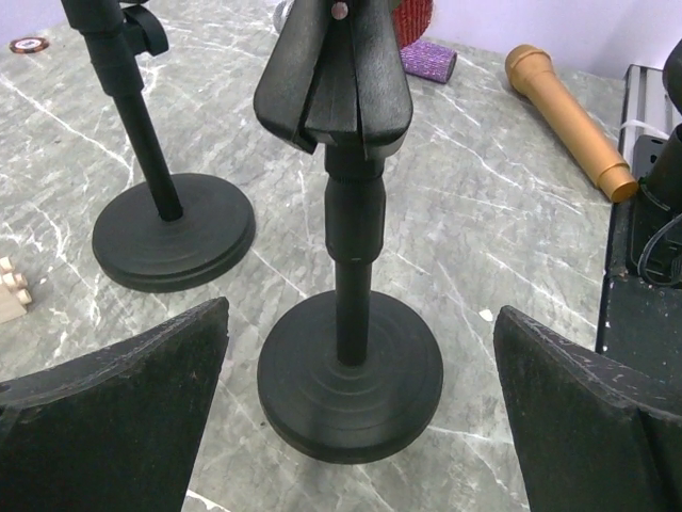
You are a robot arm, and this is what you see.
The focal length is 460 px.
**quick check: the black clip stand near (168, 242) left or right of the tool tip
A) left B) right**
A

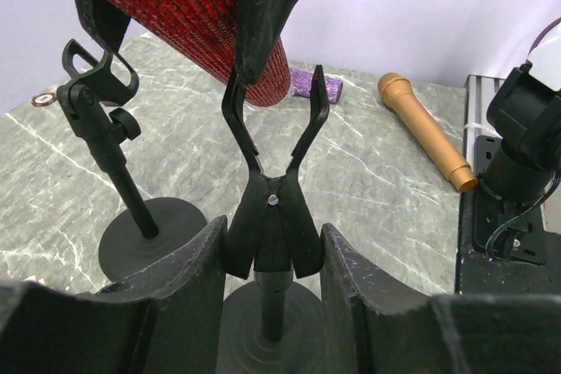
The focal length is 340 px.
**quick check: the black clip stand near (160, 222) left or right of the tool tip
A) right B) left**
B

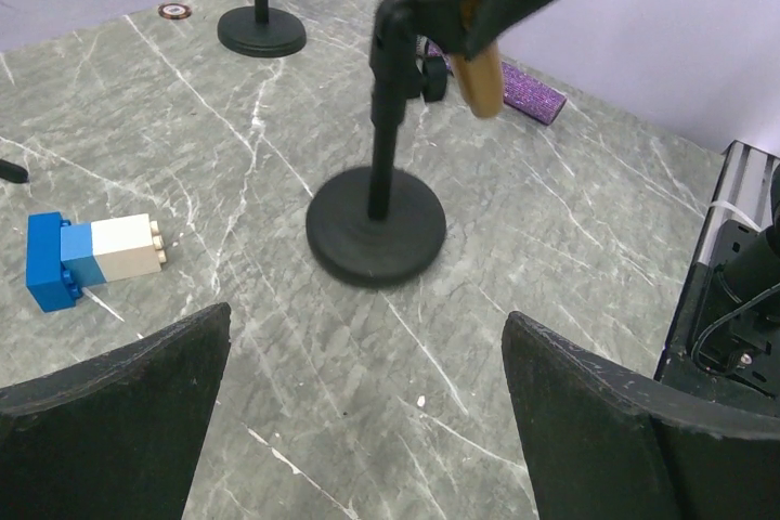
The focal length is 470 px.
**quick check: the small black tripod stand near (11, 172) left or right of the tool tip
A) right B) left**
B

